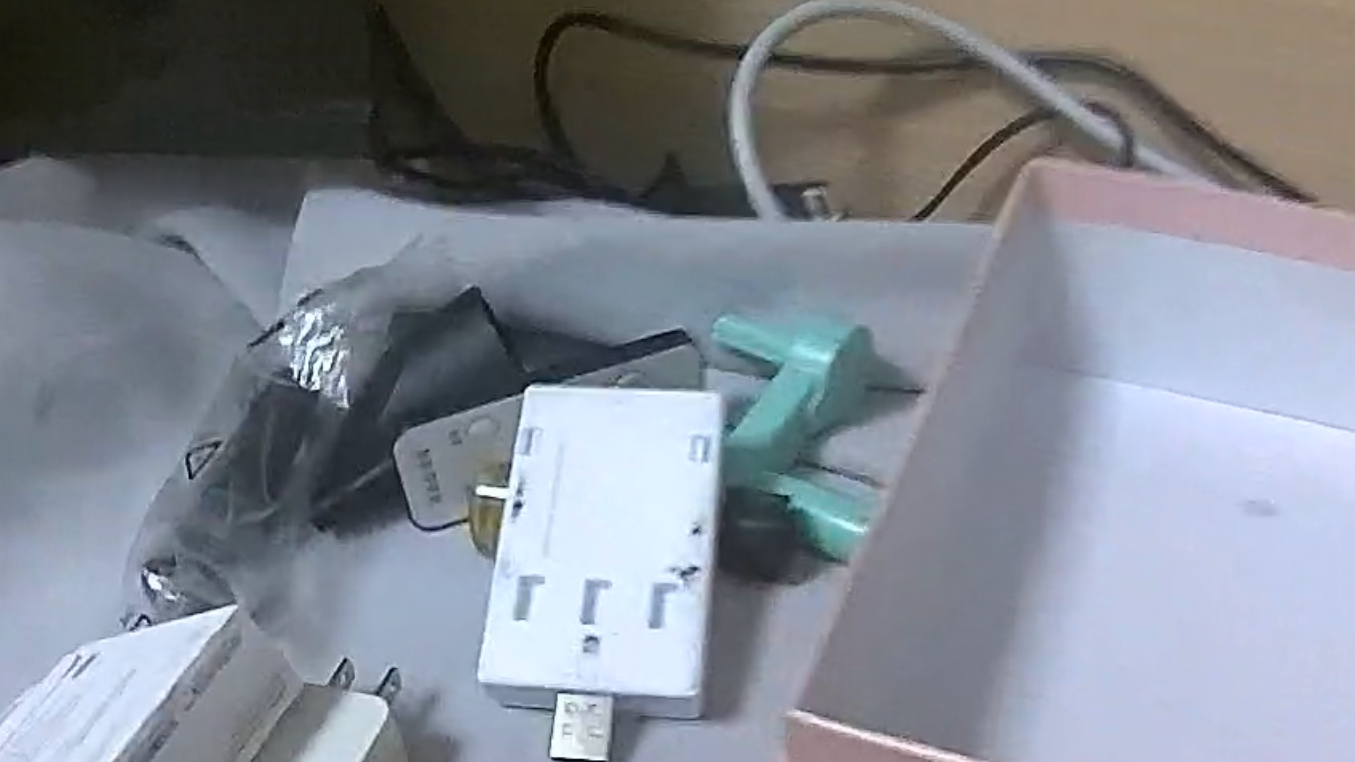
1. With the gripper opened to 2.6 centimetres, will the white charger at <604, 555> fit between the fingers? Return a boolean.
False
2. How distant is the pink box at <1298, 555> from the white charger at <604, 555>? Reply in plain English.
Close to 17.4 centimetres.
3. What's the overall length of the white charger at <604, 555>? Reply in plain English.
Estimated 8.9 centimetres.
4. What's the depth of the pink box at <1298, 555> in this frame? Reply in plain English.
26.2 centimetres, roughly.
